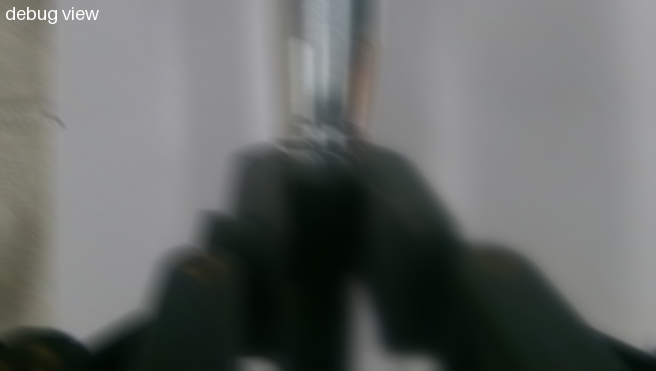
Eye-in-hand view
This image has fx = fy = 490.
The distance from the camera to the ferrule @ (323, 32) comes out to 79 mm.
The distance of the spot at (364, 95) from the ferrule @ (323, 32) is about 14 mm.
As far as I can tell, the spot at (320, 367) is 96 mm from the camera.
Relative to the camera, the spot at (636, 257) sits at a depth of 162 mm.
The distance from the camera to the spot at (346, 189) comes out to 89 mm.
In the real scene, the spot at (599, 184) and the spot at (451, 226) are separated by 109 mm, point to point.
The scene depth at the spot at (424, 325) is 79 mm.
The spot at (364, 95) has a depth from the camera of 86 mm.
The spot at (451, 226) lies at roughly 76 mm from the camera.
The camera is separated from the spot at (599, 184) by 162 mm.
